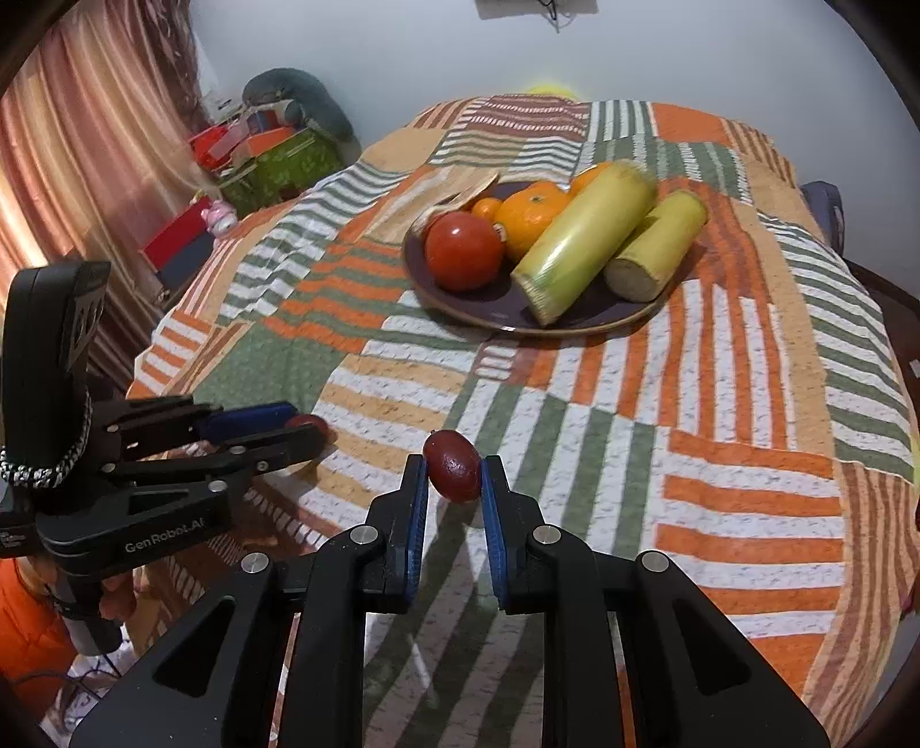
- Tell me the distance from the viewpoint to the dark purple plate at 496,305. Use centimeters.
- I'd estimate 21.3 cm.
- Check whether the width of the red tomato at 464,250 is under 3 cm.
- No.
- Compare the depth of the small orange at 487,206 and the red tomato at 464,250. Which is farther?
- It's the small orange.
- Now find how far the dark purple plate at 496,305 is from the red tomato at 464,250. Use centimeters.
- I'd say 3.9 cm.
